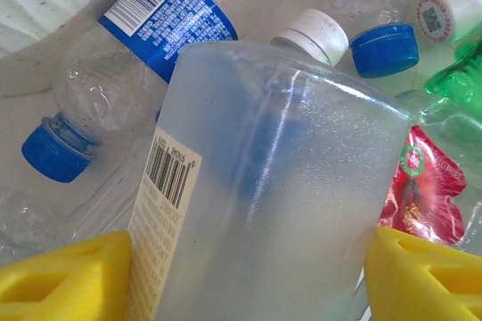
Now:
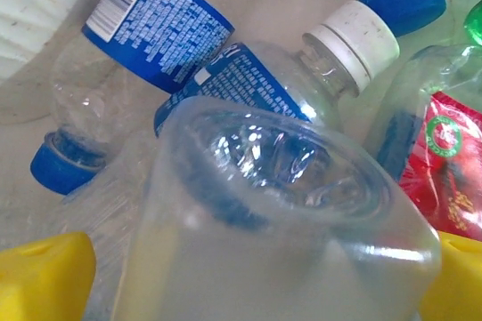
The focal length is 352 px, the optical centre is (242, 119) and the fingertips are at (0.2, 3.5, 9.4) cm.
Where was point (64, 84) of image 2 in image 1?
[78, 69]
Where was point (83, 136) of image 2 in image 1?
[87, 123]
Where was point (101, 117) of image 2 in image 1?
[110, 106]
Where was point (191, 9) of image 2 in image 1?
[211, 18]
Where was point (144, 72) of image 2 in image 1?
[161, 69]
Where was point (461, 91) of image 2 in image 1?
[431, 129]
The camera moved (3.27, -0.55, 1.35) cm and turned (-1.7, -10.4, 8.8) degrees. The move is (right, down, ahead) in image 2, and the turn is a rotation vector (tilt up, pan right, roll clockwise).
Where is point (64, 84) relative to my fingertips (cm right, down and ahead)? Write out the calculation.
Match in image 1: (78, 69)
Lens distortion: small
Without the rotation = (78, 69) rotated by (1.7, 10.4, -8.8) degrees = (144, 81)
Parallax in x = 144 - 64 = 80 px
Pixels from centre = 144 - 242 = -98 px
Depth = (focal length * move right - pixels from centre * move ahead) / parallax = (352 * 3.27 - (-98) * 1.35) / 80 = (1151.04 - (-132.3)) / 80 = 1283.34 / 80 = 16.0 cm
Right of the camera = (x - centre x) * depth / focal length = (64 - 242) * 16.0 / 352 = -8.1 cm
Down from the camera = (y - centre y) * depth / focal length = (84 - 119) * 16.0 / 352 = -1.6 cm
From the fingertips = (right, down, depth) - fingertips = (-8.1, -1.6, 16.0) - (0.2, 3.5, 9.4) = (-8.3, -5.1, 6.6) cm
Between the fingers? no
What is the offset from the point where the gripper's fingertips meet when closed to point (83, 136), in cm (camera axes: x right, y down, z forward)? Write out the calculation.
Match in image 1: (87, 123)
Lens distortion: small
Without the rotation = (87, 123) rotated by (1.7, 10.4, -8.8) degrees = (160, 130)
Parallax in x = 160 - 83 = 77 px
Pixels from centre = 160 - 242 = -82 px
Depth = (focal length * move right - pixels from centre * move ahead) / parallax = (352 * 3.27 - (-82) * 1.35) / 77 = (1151.04 - (-110.7)) / 77 = 1261.74 / 77 = 16.4 cm
Right of the camera = (x - centre x) * depth / focal length = (83 - 242) * 16.4 / 352 = -7.4 cm
Down from the camera = (y - centre y) * depth / focal length = (136 - 119) * 16.4 / 352 = 0.8 cm
From the fingertips = (right, down, depth) - fingertips = (-7.4, 0.8, 16.4) - (0.2, 3.5, 9.4) = (-7.6, -2.7, 7.0) cm
Between the fingers? no
